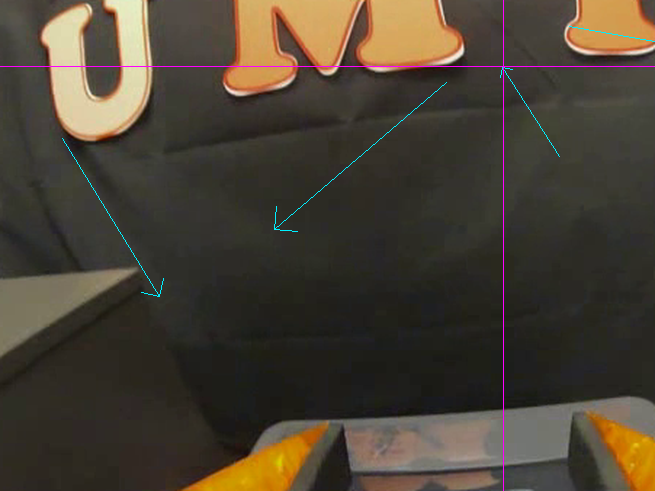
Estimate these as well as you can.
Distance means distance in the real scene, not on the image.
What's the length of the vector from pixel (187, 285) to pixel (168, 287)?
approximately 51 millimeters
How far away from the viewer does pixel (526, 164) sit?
approximately 639 millimeters
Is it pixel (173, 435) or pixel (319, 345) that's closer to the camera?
pixel (173, 435)
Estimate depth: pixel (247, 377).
approximately 894 millimeters
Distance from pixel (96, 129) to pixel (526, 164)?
approximately 783 millimeters
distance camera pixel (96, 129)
approximately 805 millimeters
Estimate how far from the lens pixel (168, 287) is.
approximately 871 millimeters
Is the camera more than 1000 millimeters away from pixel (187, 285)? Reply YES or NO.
NO
